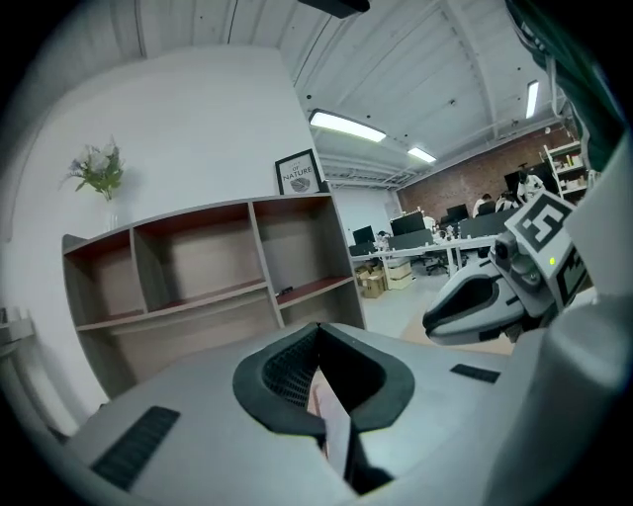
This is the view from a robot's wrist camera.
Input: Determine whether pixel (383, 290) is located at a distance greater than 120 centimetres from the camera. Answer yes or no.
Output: Yes.
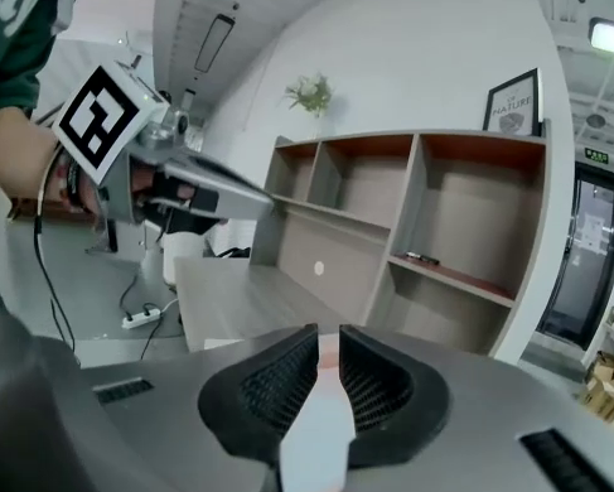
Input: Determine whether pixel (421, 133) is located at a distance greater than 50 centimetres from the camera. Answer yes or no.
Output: No.
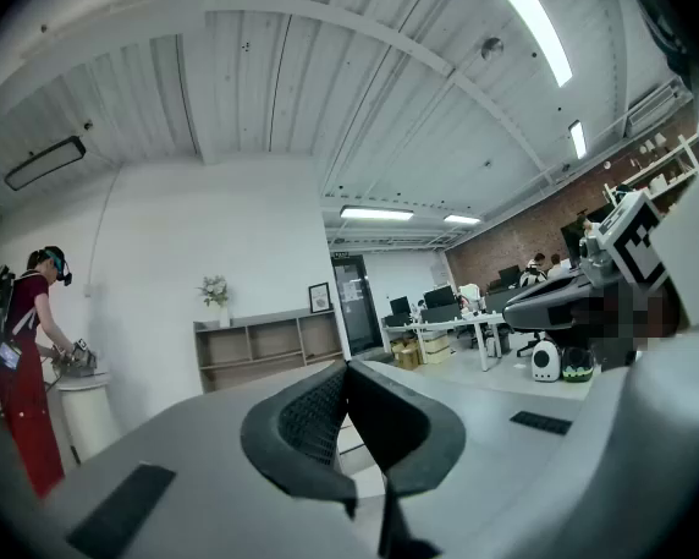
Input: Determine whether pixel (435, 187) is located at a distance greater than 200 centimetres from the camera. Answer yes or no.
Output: Yes.
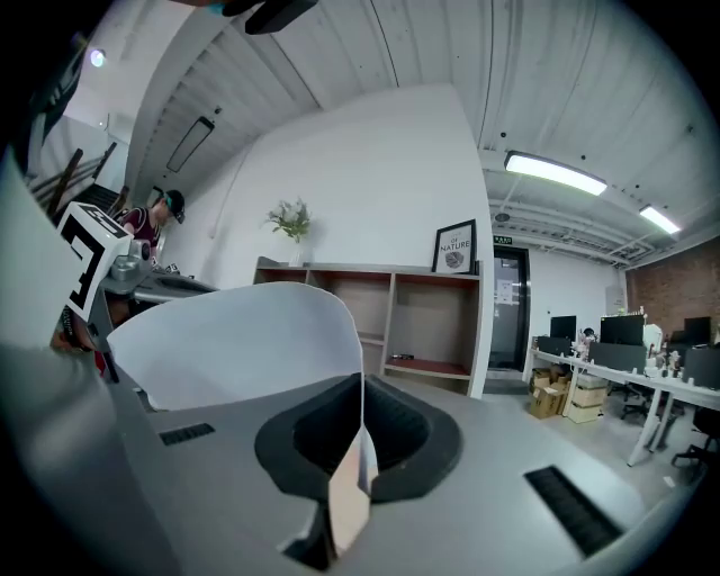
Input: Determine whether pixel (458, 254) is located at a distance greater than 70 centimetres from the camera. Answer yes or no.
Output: No.
